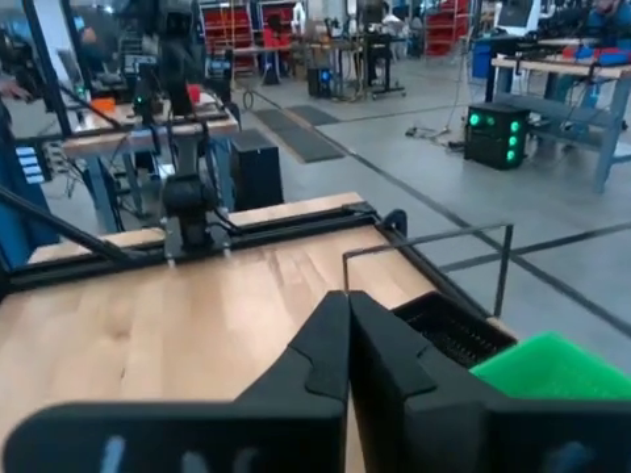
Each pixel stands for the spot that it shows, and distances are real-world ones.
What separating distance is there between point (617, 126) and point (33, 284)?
3.43 metres

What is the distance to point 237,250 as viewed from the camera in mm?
859

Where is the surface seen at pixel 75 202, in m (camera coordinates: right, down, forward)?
(-1.799, -0.251, 3.159)

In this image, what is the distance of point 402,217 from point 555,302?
4.515 ft

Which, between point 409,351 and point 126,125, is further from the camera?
point 126,125

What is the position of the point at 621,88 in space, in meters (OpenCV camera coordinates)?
(2.020, -0.978, 2.811)

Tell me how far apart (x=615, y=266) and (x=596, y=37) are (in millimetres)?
2279

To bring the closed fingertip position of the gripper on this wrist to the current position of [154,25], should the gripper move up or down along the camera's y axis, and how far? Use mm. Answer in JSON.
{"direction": "up", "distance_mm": 347}

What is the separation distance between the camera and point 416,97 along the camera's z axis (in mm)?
5893

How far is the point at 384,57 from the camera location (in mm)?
5548

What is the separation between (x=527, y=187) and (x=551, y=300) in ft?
4.93

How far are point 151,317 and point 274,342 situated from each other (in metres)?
0.22

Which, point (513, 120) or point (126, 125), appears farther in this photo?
point (513, 120)

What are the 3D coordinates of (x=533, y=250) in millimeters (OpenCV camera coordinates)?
(1180, 75, 2319)

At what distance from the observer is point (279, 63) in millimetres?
5904

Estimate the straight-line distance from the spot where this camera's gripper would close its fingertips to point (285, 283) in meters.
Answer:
0.63

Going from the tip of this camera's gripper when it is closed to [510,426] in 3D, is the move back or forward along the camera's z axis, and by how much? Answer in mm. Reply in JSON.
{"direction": "back", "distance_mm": 72}

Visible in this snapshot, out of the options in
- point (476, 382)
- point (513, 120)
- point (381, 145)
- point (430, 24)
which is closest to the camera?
point (476, 382)

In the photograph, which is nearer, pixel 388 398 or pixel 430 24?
pixel 388 398

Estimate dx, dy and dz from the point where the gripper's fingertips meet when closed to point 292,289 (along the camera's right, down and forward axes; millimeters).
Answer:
(-48, 71, 610)

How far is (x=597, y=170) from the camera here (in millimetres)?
3074

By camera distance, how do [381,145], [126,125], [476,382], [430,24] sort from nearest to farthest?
[476,382] → [126,125] → [381,145] → [430,24]

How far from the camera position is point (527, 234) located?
2.48 metres

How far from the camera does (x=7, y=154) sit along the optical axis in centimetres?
192.9

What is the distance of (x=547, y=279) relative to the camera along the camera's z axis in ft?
6.76

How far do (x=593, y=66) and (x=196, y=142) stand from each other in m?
3.17

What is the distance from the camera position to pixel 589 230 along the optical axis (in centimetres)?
247.6
